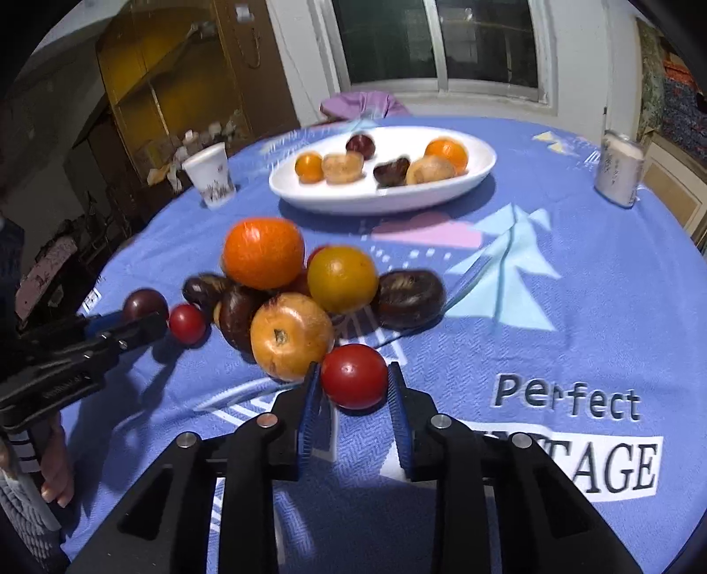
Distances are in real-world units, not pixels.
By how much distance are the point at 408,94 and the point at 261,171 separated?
1.140m

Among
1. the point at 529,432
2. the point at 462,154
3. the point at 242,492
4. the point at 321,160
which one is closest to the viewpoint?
the point at 242,492

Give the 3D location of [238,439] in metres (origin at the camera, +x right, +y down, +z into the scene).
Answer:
(-0.034, 0.040, 0.067)

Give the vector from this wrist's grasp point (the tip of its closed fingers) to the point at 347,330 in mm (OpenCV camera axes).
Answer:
(-6, -19, 32)

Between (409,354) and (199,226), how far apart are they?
328mm

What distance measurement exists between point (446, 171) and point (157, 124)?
6.870ft

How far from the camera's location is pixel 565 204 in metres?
0.216

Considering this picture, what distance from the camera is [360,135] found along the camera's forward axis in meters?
0.312

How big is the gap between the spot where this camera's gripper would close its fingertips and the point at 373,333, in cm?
3.4

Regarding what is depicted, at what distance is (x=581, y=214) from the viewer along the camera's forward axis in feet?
0.661

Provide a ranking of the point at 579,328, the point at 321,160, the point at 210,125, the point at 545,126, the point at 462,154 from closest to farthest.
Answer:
the point at 579,328 < the point at 462,154 < the point at 321,160 < the point at 545,126 < the point at 210,125

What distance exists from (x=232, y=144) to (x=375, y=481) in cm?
142.8

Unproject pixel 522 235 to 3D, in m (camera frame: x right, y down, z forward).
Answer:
(0.124, -0.049, 0.171)

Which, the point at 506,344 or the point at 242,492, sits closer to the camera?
the point at 242,492

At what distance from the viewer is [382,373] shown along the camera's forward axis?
0.381 ft

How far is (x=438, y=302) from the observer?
0.470ft

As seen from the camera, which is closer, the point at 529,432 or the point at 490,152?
the point at 529,432

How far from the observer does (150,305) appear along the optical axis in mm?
149

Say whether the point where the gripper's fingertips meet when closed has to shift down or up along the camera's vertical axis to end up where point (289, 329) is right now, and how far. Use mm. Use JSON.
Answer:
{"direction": "up", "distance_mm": 23}

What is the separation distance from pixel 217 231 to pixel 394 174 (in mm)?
217

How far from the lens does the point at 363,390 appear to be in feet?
0.366

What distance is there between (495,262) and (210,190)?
381 millimetres

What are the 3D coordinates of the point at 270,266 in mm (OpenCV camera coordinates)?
(-41, -17, 127)

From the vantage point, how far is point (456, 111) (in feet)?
3.402

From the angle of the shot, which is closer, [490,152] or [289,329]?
[289,329]

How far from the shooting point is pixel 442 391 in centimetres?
12.5

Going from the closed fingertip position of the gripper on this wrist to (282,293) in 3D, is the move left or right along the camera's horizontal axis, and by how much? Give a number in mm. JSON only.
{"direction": "left", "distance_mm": 40}
